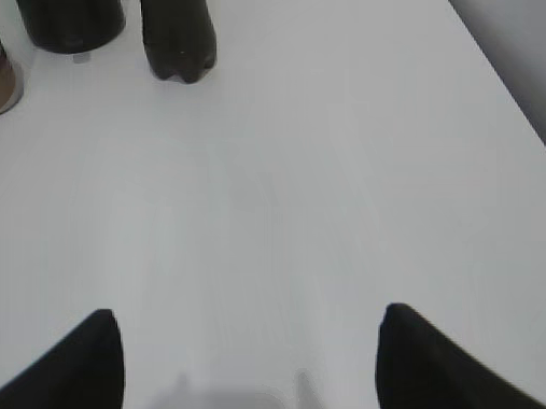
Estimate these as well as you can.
- Going straight to the dark cola bottle at (180,38) from the black mug, does the wrist move toward the image's left or right side?
= right
- If the arm was aimed at the black mug but stopped at the dark cola bottle at (180,38), on which side of its target did it miss, left or right?
= right
